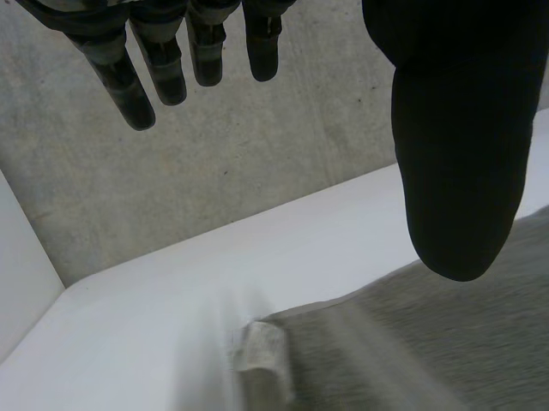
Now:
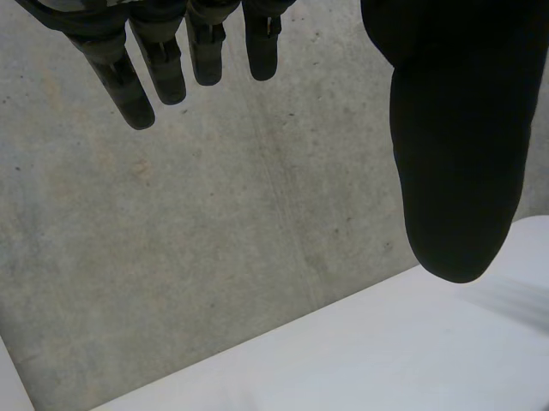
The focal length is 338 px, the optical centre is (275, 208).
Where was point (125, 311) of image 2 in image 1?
[135, 172]
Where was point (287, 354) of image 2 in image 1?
[304, 215]
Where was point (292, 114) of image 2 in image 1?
out of view
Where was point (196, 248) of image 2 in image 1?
[208, 109]
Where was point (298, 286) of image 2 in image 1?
[316, 158]
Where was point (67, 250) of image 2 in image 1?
[70, 102]
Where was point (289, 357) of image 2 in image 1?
[306, 216]
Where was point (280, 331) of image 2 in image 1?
[296, 202]
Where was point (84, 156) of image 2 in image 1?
out of view
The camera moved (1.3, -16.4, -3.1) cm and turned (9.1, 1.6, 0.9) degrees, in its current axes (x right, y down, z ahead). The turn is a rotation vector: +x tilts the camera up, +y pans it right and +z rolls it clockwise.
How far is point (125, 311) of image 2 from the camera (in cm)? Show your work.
Match in image 1: (135, 172)
Lens distortion: small
With the camera's turn undone = (135, 172) rotated by (-9.1, -1.6, -0.9) degrees = (124, 228)
Disparity in y = 228 - 311 = -83 px
Pixels from centre = 228 - 208 = 20 px
Depth = (focal length * move down - pixels from centre * move ahead) / disparity = (338 * (-16.4) - 20 * (-3.1)) / (-83) = (-5543.2 - (-62)) / (-83) = -5481.2 / (-83) = 66.0 cm
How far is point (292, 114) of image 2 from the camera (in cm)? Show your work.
Match in image 1: out of view, so can't triangulate
Depth ~ 71.5 cm
